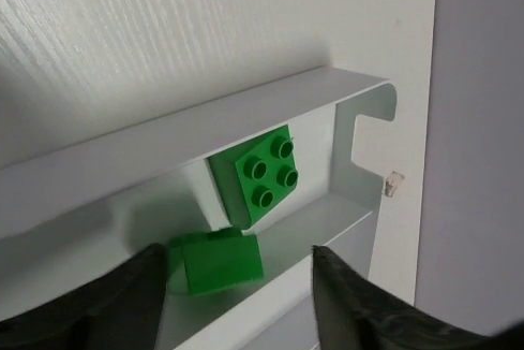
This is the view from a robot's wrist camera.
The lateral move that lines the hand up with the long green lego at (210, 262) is 0.010 meters left.
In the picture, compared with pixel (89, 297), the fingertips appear higher.
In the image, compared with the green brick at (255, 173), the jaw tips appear lower.
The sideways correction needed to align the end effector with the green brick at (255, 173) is 0.006 meters right.
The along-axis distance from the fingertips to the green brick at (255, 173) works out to 0.041 meters.
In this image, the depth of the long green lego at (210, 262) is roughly 0.149 meters.
